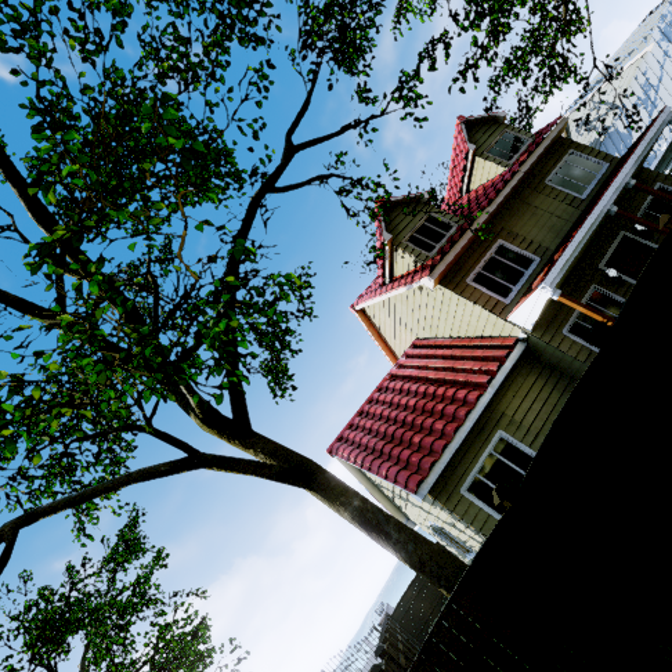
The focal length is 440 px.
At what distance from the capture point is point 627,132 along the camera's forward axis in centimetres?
2472

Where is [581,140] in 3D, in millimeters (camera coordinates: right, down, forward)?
(16034, -12661, 28090)

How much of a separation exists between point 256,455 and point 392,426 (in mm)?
5210

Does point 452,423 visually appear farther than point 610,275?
No

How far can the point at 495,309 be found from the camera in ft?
40.3

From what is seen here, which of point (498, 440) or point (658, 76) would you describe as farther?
point (658, 76)

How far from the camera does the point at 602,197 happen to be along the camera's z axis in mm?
11285

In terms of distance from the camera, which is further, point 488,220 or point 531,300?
point 488,220

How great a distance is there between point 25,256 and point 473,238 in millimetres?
11410

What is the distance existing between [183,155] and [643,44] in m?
30.1

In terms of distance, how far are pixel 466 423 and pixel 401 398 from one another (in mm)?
3000

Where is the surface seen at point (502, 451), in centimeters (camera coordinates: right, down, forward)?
(437, 303, 1123)

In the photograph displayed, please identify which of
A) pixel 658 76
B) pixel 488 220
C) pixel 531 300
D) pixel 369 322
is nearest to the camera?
pixel 531 300

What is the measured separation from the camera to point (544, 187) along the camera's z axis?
14.4m

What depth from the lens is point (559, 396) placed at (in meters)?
11.7

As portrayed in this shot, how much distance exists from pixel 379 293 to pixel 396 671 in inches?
414

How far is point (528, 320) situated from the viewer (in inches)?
453

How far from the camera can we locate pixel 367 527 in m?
7.96

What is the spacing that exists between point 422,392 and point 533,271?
15.9ft

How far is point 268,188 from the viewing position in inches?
406

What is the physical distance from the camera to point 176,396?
981 cm

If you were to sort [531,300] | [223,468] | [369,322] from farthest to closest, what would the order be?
[369,322], [531,300], [223,468]

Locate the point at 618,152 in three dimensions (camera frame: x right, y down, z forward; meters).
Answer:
(17.02, -10.93, 25.76)
